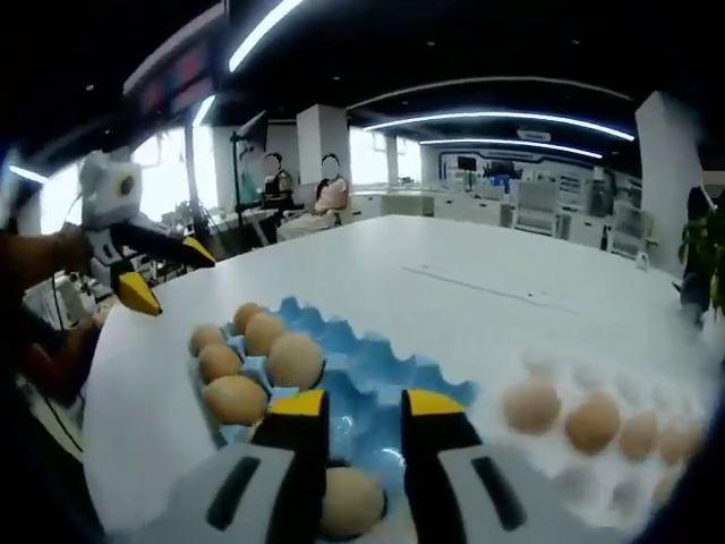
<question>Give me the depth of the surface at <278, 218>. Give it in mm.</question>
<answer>~2236 mm</answer>
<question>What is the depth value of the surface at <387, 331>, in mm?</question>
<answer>~266 mm</answer>
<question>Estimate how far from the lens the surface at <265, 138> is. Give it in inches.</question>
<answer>~53.9 in</answer>
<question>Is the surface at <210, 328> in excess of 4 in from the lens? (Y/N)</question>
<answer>Y</answer>
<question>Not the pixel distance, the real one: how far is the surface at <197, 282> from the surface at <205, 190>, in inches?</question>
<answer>~164.7 in</answer>
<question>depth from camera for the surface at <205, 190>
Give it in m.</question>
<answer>~3.366 m</answer>
